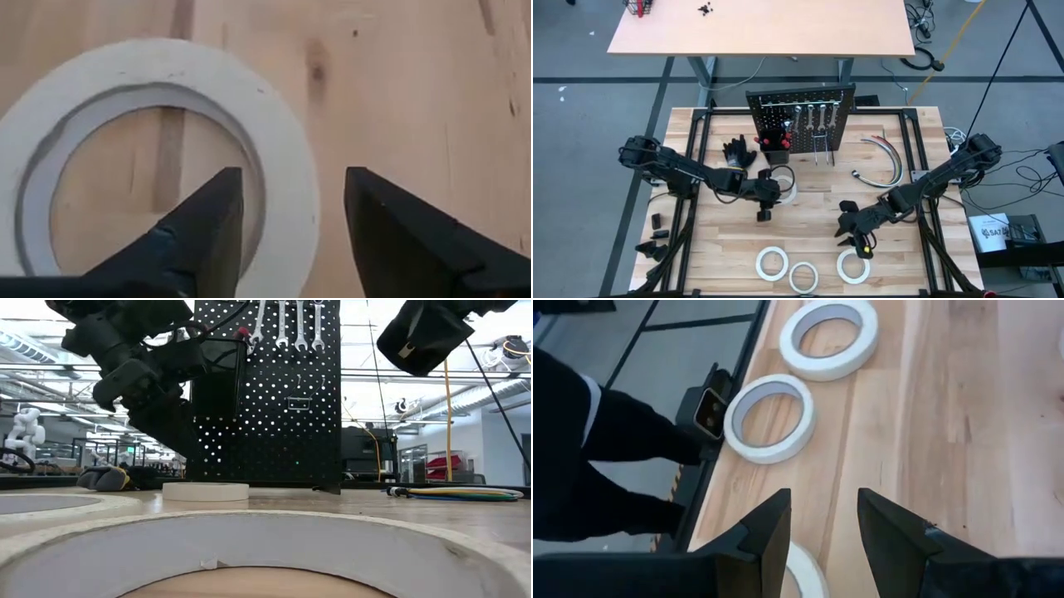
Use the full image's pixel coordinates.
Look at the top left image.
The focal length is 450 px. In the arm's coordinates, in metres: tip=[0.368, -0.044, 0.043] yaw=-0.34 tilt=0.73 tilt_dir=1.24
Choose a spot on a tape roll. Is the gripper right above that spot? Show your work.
Tape roll: at (143, 181)
Going straight down, the gripper lands at: (292, 217)
Gap right in the picture ≈ -0.054 m
Gap up in the picture ≈ 0.014 m
Picture right, in the arm's axes = (cos(yaw), sin(yaw)) = (cos(-0.34), sin(-0.34)) = (0.943, -0.333)
Picture up, in the arm's axes = (-sin(yaw), cos(yaw)) = (0.333, 0.943)
Move = gap right * picture right + gap up * picture up = -0.054 * (0.943, -0.333) + 0.014 * (0.333, 0.943) = (-0.046, 0.031) m
Target = tip + move = (0.368, -0.044) + (-0.046, 0.031) = (0.322, -0.013) m
Length of the move = sqrt((-0.046)^2 + 0.031^2) = 0.055 m
Lined up (within 0.02 m)? 0.055 >= 0.02, so no
